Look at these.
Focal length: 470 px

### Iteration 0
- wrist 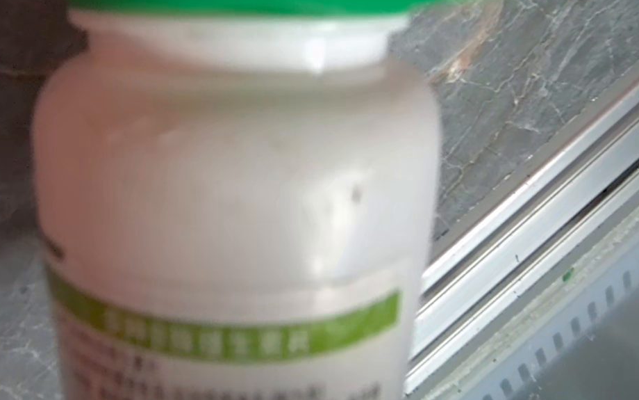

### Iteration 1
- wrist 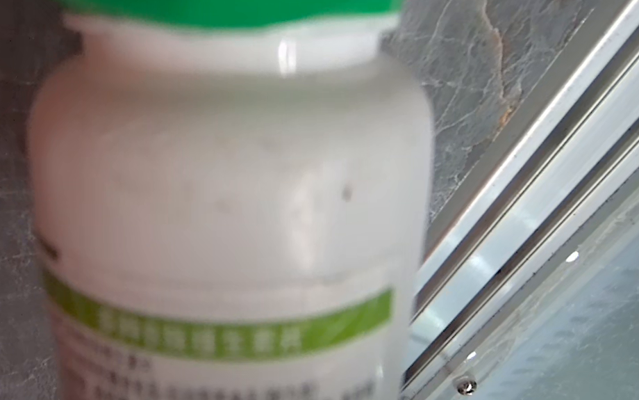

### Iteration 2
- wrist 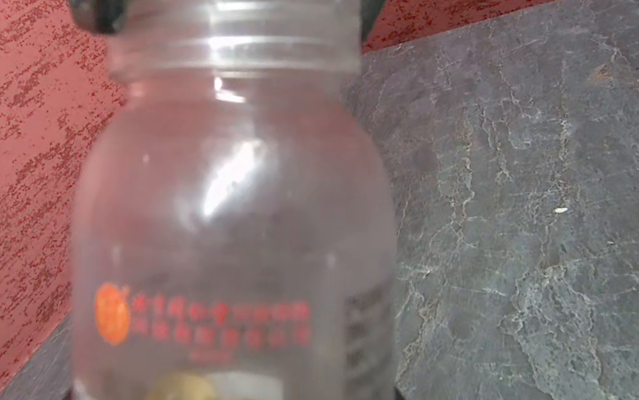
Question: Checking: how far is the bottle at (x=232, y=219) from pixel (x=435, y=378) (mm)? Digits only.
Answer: 231

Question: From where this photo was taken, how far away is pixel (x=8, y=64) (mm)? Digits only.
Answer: 448

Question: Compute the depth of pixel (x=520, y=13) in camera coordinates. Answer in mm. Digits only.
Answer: 499

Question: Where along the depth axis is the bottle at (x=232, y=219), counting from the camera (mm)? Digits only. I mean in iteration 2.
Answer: 57

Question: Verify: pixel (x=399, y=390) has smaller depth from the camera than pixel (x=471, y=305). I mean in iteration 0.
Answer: yep

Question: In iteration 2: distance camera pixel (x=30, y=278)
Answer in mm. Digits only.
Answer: 477

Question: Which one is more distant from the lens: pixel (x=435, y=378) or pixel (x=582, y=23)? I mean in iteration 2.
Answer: pixel (x=582, y=23)

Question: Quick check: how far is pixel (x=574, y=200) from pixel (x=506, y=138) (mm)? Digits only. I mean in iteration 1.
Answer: 53

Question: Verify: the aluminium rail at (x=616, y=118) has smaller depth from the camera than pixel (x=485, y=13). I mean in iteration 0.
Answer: nope

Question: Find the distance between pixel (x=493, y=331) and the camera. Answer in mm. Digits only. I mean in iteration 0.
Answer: 233

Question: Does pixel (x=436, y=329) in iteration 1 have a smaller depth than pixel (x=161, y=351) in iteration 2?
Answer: nope

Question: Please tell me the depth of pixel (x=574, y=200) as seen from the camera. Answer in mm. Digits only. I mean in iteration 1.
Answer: 207

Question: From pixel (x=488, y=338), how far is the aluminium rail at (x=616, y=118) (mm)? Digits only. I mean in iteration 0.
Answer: 99

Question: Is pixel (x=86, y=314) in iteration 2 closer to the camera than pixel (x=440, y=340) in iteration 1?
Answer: yep

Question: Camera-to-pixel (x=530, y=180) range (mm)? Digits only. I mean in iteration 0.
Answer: 192

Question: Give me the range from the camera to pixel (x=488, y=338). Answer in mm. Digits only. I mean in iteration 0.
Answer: 234

